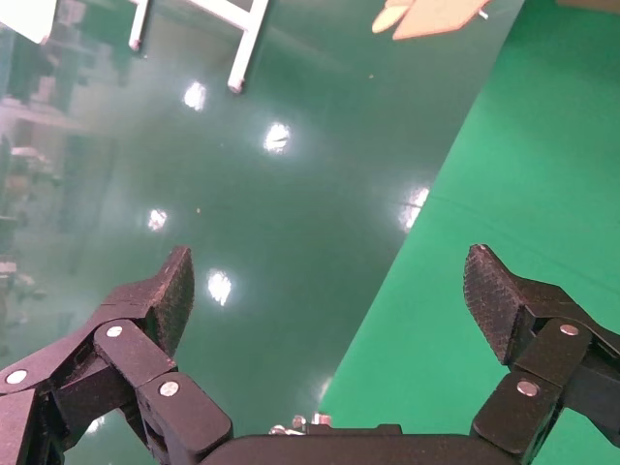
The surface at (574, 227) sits 255 mm from the camera.
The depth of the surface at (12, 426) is 76 mm.
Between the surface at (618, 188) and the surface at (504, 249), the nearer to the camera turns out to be the surface at (618, 188).
